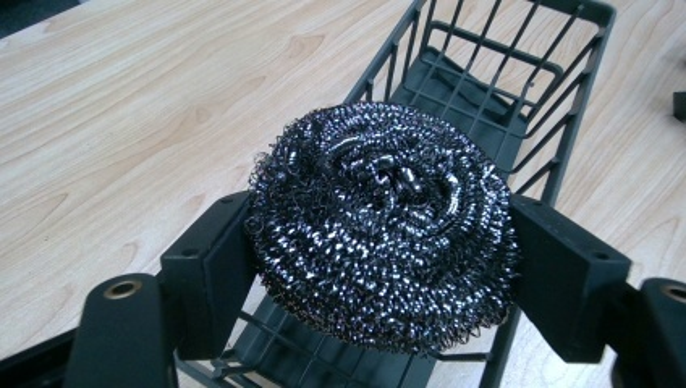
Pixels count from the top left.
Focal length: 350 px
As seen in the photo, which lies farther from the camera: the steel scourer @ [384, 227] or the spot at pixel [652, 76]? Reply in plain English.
The spot at pixel [652, 76] is deeper.
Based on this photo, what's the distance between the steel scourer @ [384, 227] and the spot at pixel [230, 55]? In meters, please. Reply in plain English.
roughly 0.268 m
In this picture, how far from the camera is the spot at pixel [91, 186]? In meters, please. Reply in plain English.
Close to 0.239 m.
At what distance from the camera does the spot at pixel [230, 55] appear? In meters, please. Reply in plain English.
Depth: 0.293 m.
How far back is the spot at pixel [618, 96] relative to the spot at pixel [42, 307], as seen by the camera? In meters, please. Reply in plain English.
Depth difference is 0.078 m.
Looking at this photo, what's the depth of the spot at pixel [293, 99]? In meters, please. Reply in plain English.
It's 0.275 m away.
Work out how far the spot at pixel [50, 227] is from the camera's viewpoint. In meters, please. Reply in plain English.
Maybe 0.226 m.
